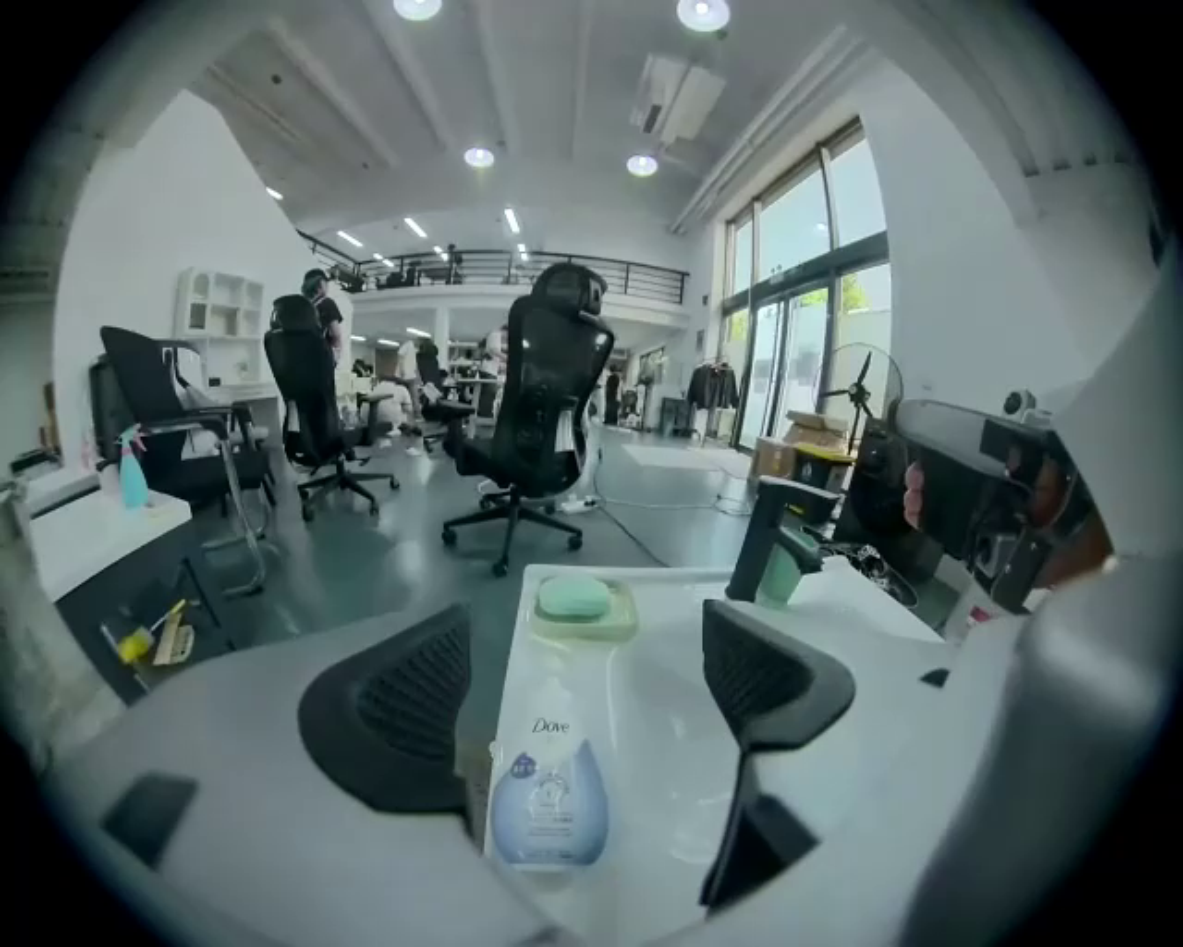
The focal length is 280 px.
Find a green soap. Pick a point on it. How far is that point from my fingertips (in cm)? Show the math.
Where the fingertips would meet: pixel (606, 599), depth: about 11.0 cm
Green soap: pixel (577, 600), depth: about 31.6 cm
Forward = object depth - fingertip depth = 31.6 - 11.0 = 20.6 cm
Right of the fingertips: about -1.9 cm
Down from the fingertips: about 10.1 cm
Straight-line distance = sqrt(forward^2 + right^2 + down^2) = sqrt(20.6^2 + (-1.9)^2 + 10.1^2) = 23.0 cm
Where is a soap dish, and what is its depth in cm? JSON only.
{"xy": [618, 622], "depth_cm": 29.7}
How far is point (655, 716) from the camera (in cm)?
19.4
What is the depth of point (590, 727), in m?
0.181
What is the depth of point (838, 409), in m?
2.477
